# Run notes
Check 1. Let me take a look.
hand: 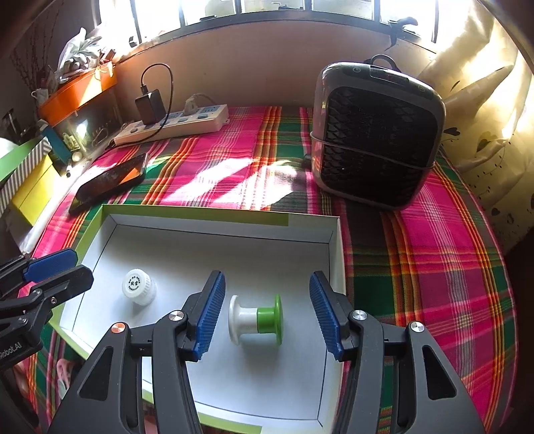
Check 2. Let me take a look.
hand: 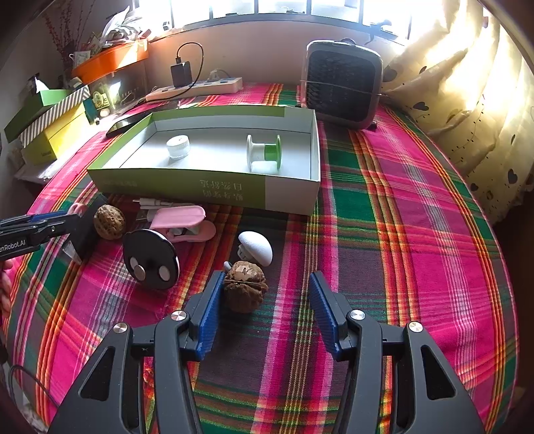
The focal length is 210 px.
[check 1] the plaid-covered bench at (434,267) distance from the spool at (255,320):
17.3 cm
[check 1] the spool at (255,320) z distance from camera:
11.2 cm
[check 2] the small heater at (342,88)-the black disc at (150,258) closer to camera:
The black disc
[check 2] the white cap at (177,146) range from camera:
20.4 cm
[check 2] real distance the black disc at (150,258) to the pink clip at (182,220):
3.4 cm
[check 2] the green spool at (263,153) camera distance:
18.8 cm
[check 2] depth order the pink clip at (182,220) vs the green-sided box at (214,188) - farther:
The green-sided box
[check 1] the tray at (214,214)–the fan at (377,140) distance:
14.5 cm
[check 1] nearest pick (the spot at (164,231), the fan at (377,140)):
The fan at (377,140)
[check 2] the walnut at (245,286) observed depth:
10.1 cm
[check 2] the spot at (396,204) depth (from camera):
17.2 cm
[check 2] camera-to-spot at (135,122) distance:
29.8 cm
